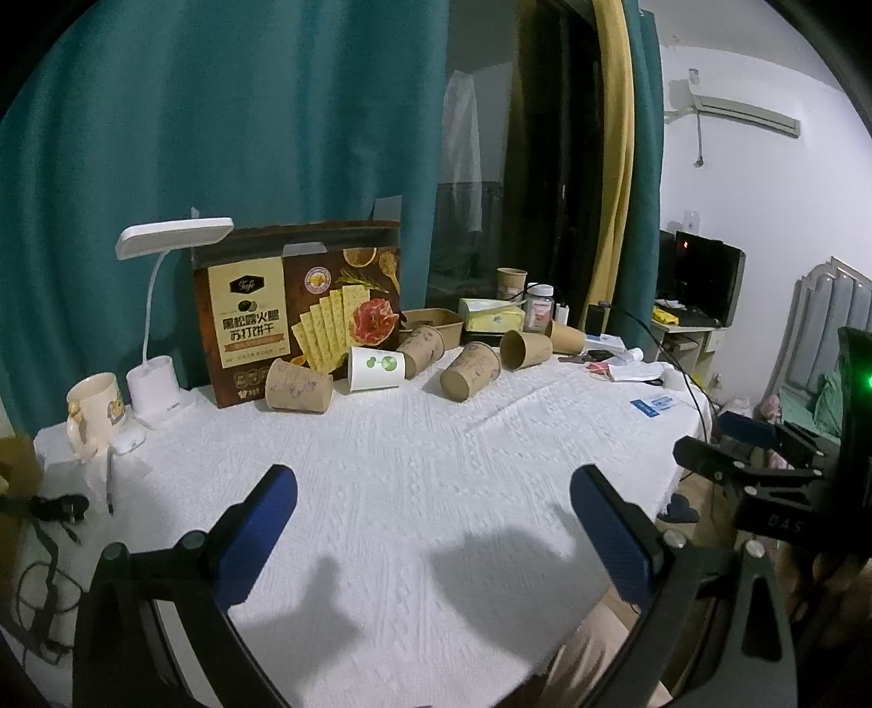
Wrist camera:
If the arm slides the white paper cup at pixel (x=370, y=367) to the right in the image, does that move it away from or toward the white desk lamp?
away from
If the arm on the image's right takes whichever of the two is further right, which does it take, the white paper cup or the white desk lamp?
the white paper cup
